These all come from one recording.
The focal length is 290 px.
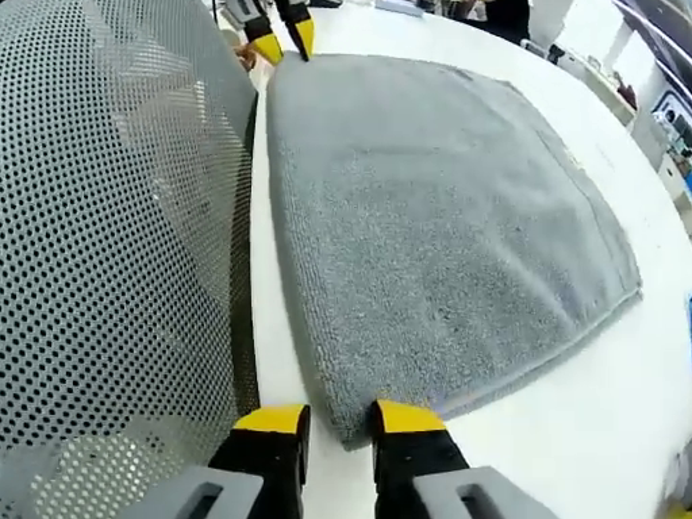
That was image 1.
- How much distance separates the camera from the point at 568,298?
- 16.5 cm
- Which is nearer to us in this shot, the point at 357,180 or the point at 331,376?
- the point at 331,376
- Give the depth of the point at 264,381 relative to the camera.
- 12.1 cm
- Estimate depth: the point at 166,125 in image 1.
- 12.1 cm
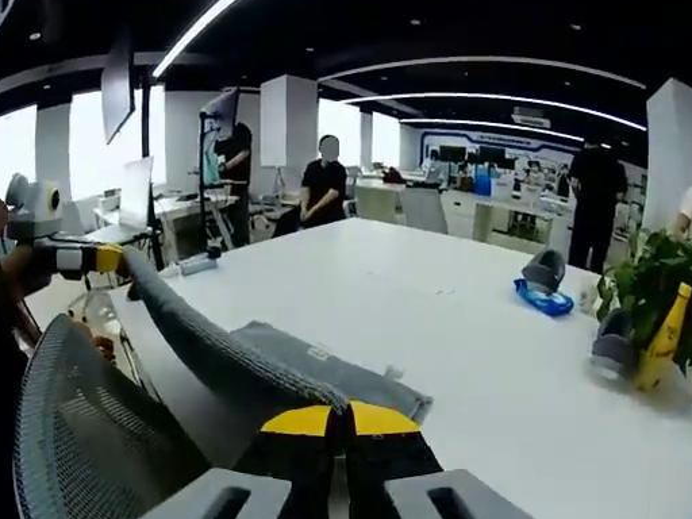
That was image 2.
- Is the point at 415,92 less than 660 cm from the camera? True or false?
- true
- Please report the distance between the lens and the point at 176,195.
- 283.6 cm
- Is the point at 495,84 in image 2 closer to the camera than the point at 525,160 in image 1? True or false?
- false
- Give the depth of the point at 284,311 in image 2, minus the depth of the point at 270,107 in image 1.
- 35.6 cm
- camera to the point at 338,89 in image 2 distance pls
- 525.0 cm
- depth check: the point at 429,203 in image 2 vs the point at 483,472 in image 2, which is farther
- the point at 429,203 in image 2
